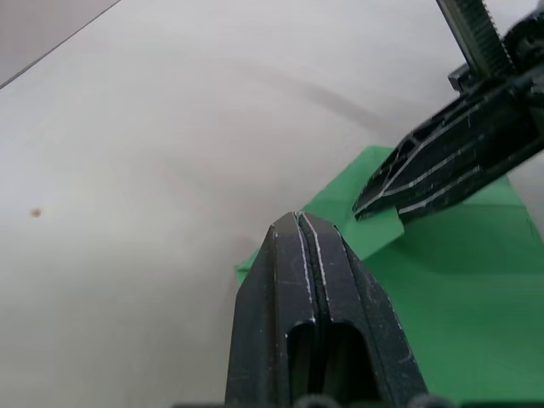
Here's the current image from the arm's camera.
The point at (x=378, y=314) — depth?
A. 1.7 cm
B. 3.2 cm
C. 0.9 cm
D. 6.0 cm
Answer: D
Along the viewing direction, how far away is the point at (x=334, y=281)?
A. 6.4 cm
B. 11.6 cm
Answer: A
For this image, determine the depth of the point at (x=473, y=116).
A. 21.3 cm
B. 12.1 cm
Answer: B
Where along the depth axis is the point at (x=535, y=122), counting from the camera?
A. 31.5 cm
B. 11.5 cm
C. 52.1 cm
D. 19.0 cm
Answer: B
